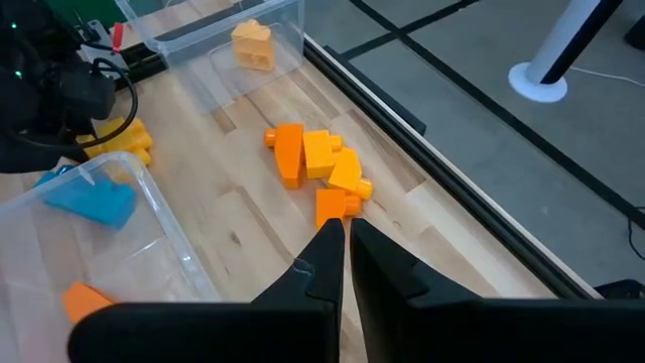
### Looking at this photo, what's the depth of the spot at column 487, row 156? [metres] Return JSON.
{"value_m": 1.51}

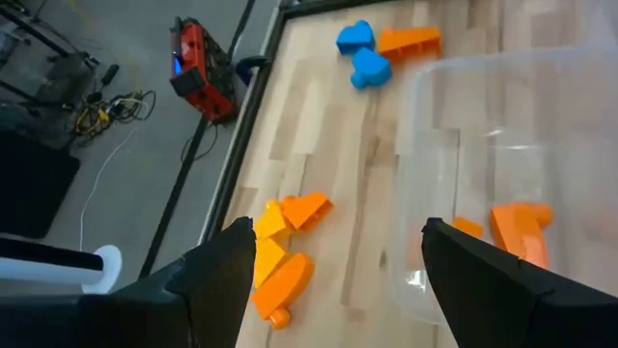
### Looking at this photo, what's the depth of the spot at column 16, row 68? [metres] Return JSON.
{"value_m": 2.95}

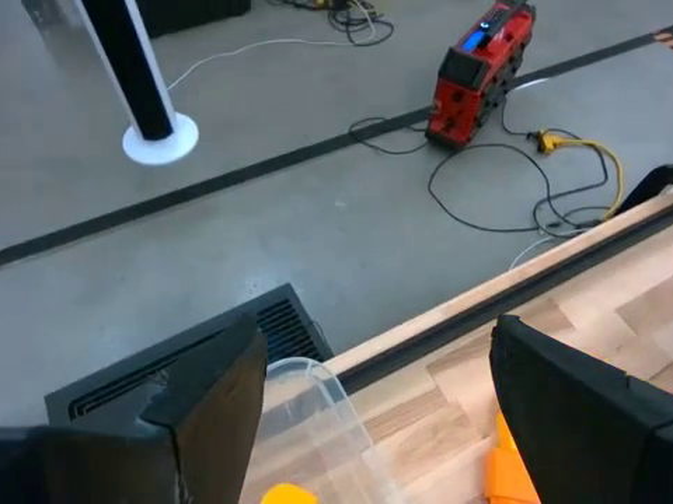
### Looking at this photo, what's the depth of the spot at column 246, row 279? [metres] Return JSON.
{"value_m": 1.49}

